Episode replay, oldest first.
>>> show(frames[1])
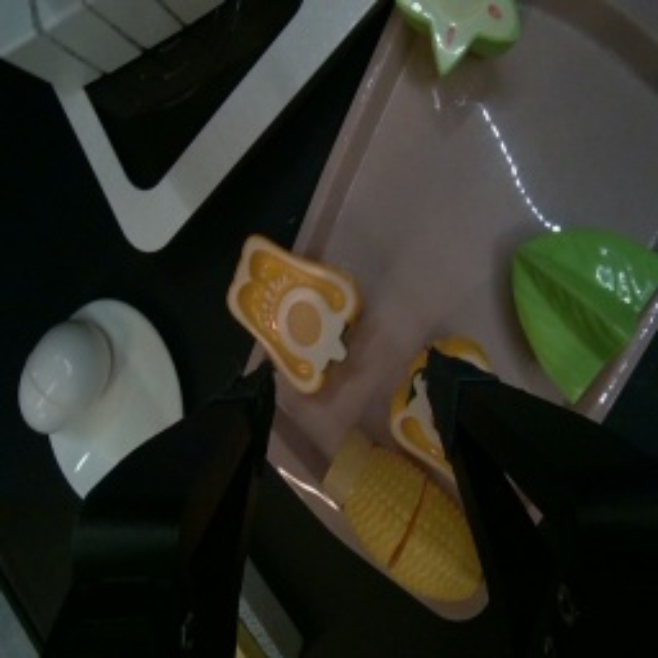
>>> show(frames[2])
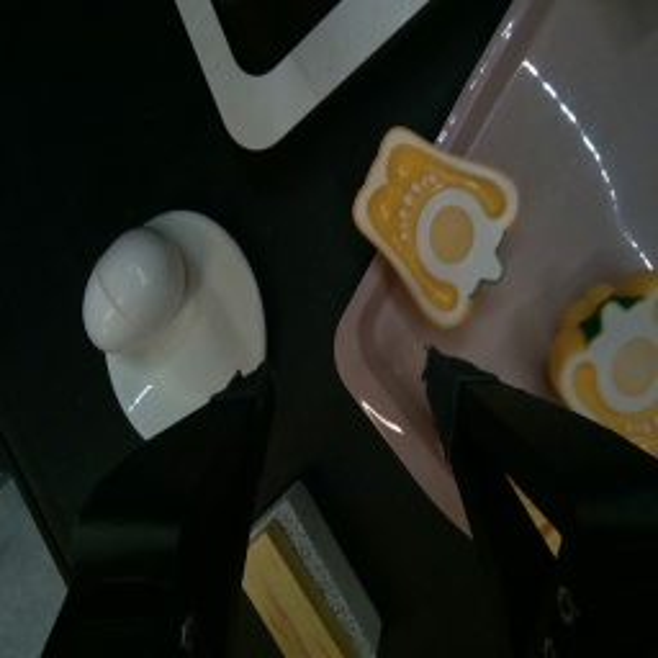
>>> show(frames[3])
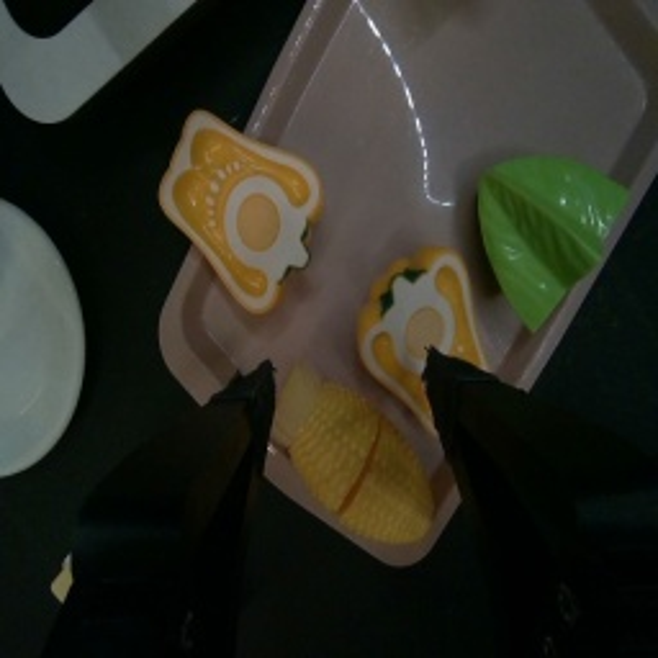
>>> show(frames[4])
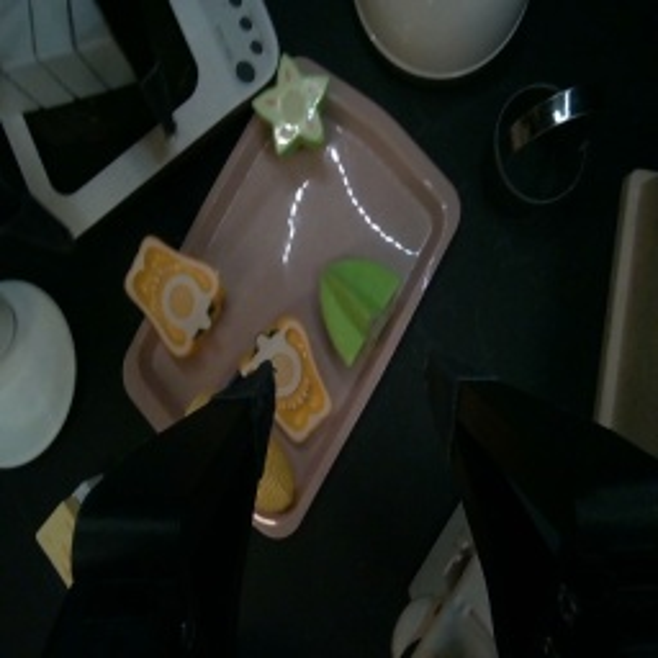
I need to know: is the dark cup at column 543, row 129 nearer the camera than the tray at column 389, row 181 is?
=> yes
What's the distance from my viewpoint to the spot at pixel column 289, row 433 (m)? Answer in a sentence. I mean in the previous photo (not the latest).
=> From where the picture was taken, the spot at pixel column 289, row 433 is about 0.157 metres away.
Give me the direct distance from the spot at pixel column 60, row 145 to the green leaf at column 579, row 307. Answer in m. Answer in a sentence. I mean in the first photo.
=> The spot at pixel column 60, row 145 and the green leaf at column 579, row 307 are 0.292 metres apart.
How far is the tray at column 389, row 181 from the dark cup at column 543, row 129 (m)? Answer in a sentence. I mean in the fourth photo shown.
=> distance from the tray at column 389, row 181 to the dark cup at column 543, row 129 is roughly 0.096 metres
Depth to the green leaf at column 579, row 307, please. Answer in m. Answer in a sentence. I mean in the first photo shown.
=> The green leaf at column 579, row 307 lies at roughly 0.149 metres from the camera.
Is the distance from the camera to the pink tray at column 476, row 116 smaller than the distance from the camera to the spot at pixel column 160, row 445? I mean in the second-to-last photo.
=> no
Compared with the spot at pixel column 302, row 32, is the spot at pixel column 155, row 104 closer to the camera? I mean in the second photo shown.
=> no
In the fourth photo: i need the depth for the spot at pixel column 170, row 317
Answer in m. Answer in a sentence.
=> The spot at pixel column 170, row 317 appears at a camera distance of 0.255 metres.
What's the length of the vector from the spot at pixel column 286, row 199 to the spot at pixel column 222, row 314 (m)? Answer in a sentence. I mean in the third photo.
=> distance from the spot at pixel column 286, row 199 to the spot at pixel column 222, row 314 is roughly 0.055 metres
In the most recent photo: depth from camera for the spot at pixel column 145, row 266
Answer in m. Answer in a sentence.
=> The spot at pixel column 145, row 266 appears at a camera distance of 0.255 metres.
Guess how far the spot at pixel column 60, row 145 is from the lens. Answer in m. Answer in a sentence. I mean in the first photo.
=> Measured from the camera, the spot at pixel column 60, row 145 is 0.250 metres away.
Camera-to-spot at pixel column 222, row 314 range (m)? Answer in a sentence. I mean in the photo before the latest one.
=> From the lens, the spot at pixel column 222, row 314 is about 0.184 metres away.
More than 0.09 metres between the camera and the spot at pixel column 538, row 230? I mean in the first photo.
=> yes
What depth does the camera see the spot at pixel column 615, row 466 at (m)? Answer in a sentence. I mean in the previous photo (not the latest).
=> The camera is separated from the spot at pixel column 615, row 466 by 0.075 metres.
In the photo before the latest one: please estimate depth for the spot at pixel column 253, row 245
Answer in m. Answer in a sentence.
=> The image puts the spot at pixel column 253, row 245 at a depth of 0.154 metres.
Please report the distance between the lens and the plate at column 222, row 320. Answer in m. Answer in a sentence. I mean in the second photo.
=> Looking through the camera, the plate at column 222, row 320 is about 0.205 metres away.
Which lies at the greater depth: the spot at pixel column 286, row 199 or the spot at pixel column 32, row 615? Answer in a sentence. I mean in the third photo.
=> Of the spot at pixel column 286, row 199 and the spot at pixel column 32, row 615, the camera is farther from the spot at pixel column 32, row 615.
